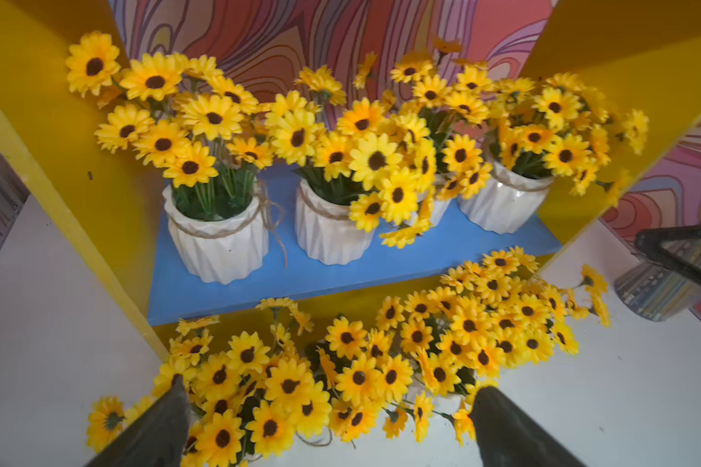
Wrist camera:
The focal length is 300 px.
Question: With the wrist camera held in place, toward which side should the blue board near column 456, row 241 be moved to centre it horizontally in the image?
Answer: Left.

Question: If the white pot near column 332, row 241 were picked up and set down at the blue board near column 456, row 241, which way would it have moved across the image: left or right?
Answer: Right.

Question: Relative to the gripper, is the sunflower pot near column 510, row 197 on the left side?
Answer: No.

